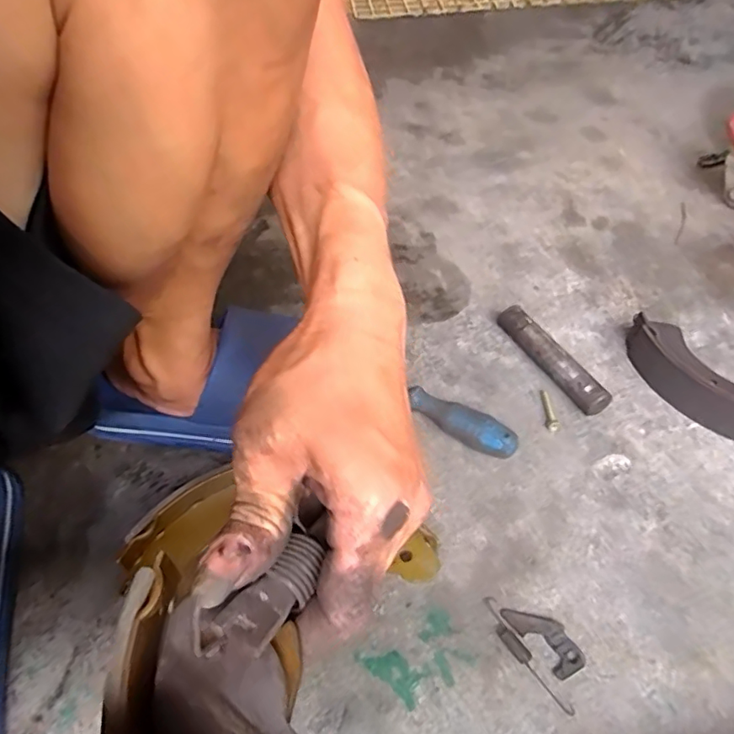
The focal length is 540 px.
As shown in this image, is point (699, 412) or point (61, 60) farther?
point (699, 412)

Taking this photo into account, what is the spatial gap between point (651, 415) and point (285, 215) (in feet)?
1.160

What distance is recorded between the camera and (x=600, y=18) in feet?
3.549

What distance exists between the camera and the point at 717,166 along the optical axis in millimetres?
681

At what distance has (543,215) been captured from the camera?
649mm

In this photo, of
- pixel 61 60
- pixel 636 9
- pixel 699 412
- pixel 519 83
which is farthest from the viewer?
pixel 636 9

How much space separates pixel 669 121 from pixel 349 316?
796mm

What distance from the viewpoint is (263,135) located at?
0.225 metres

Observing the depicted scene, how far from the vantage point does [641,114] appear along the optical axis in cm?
80.2

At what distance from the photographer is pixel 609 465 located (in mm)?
427

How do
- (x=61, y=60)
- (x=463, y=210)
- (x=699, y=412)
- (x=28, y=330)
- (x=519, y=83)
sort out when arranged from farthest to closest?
(x=519, y=83)
(x=463, y=210)
(x=699, y=412)
(x=28, y=330)
(x=61, y=60)

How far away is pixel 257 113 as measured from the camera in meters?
0.213

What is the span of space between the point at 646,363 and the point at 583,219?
240 mm

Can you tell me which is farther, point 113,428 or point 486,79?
point 486,79

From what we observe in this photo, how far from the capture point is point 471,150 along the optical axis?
761 millimetres

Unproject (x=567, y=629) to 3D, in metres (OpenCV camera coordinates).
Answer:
(0.131, 0.171, 0.353)

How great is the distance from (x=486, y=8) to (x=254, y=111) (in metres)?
1.191

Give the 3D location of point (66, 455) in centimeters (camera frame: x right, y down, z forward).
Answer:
(-25.2, 7.4, 45.5)

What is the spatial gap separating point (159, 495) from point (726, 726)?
40.7 cm

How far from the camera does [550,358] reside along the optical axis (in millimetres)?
478

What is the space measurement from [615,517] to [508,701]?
5.95 inches

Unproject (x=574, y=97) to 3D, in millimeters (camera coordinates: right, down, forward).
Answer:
(327, -425, 855)

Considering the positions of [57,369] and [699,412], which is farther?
[699,412]
